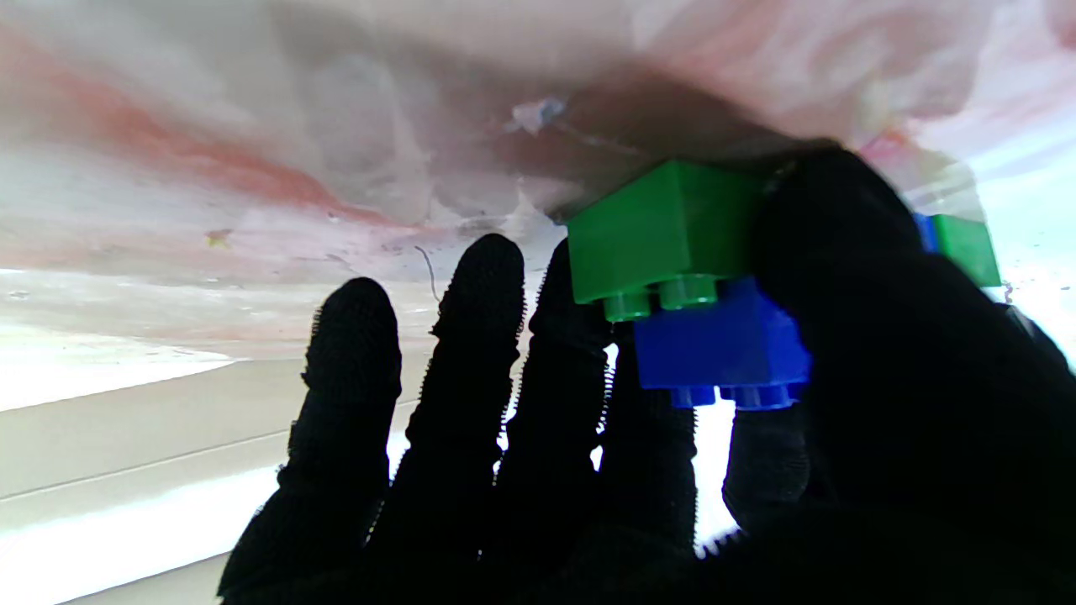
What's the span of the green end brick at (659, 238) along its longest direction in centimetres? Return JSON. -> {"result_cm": 3.3}
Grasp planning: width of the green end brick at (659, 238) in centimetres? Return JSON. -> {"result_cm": 2.4}
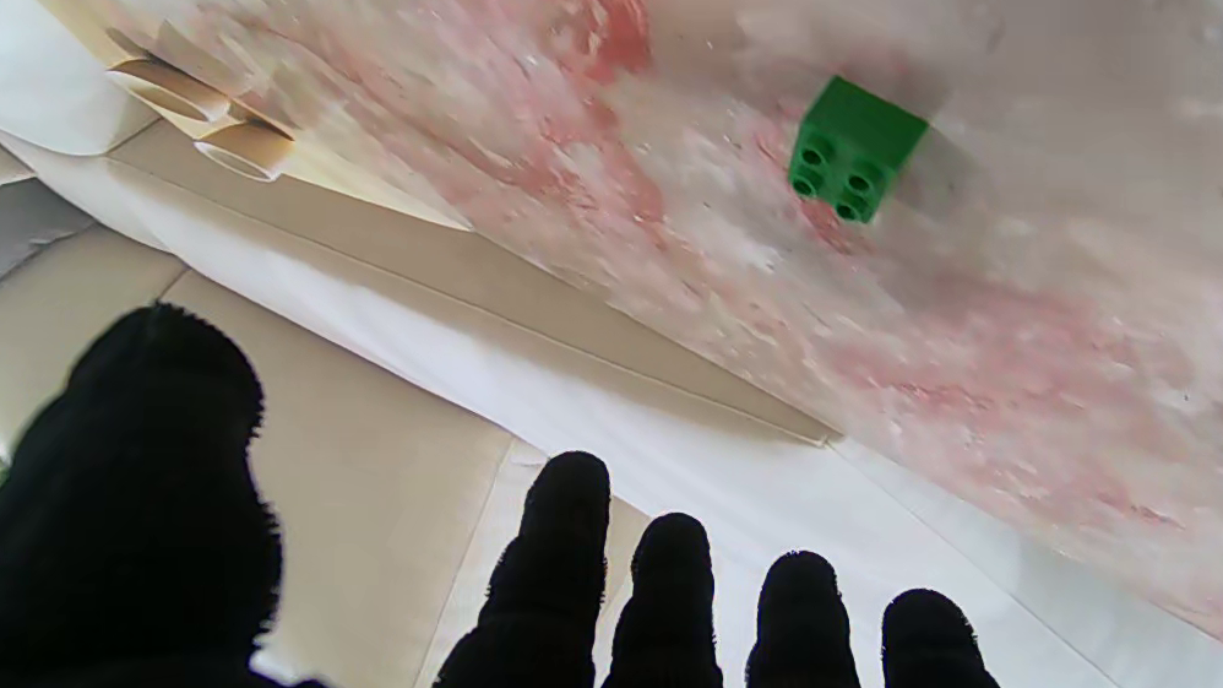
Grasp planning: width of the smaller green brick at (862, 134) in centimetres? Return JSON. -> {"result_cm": 3.1}
